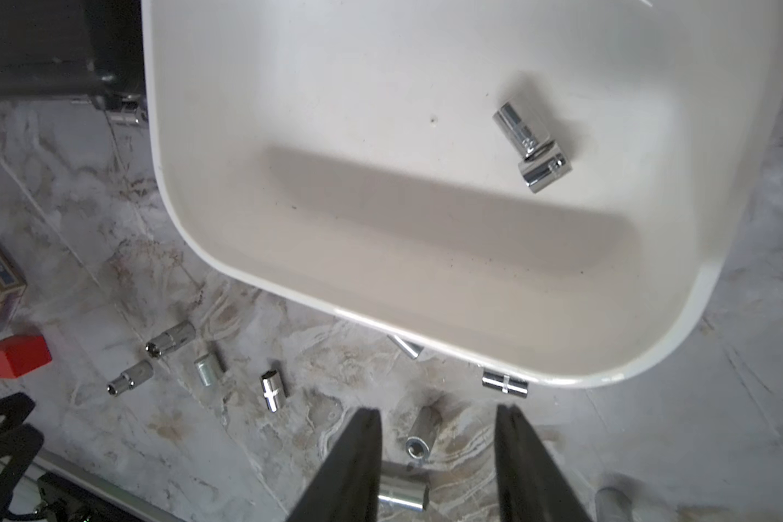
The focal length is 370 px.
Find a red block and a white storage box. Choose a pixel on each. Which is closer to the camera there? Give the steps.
Red block: pixel (14, 355), depth ≈ 36.1 cm
White storage box: pixel (159, 59), depth ≈ 17.2 cm
Comparison: 17.2 < 36.1
Closer: white storage box
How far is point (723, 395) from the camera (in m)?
0.187
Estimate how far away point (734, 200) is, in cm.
11.1
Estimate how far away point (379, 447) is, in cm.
9.4
